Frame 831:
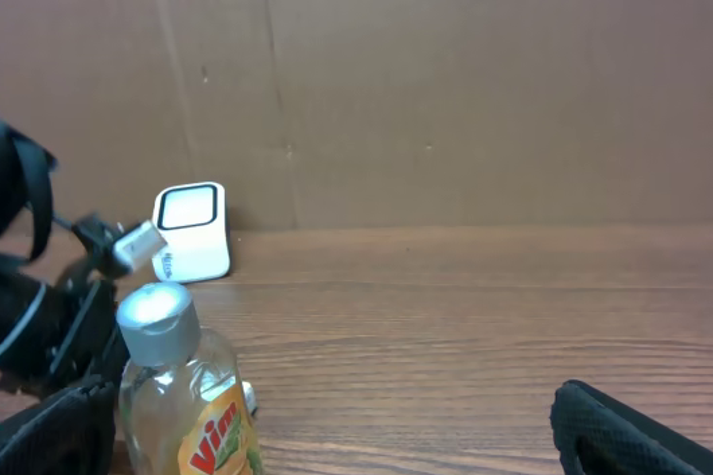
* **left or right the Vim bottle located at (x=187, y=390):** Left
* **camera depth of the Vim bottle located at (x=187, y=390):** 189 mm
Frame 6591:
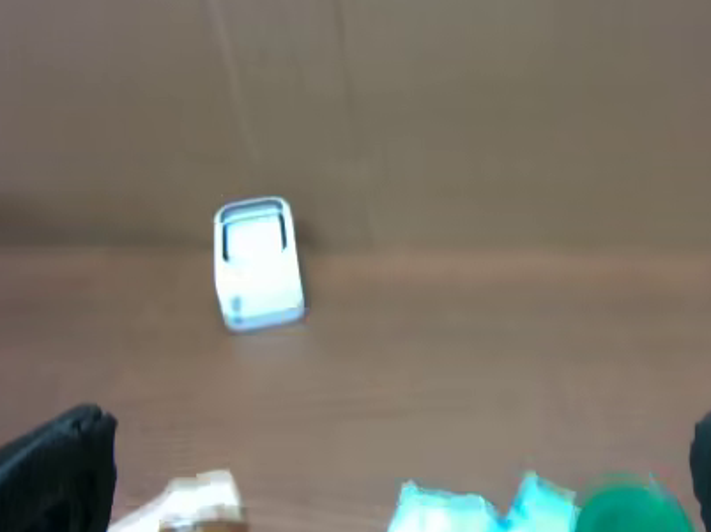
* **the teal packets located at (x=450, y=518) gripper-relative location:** Right: 21 mm, down: 275 mm, forward: 202 mm
